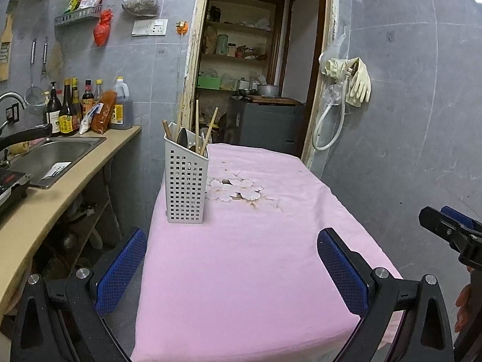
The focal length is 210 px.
With the gripper opened to 15 centimeters, will the white perforated utensil basket at (186, 169) fit between the fingers? Return a boolean. True
Which one's nearer, the pink cloth or the white perforated utensil basket at (186, 169)? pink cloth
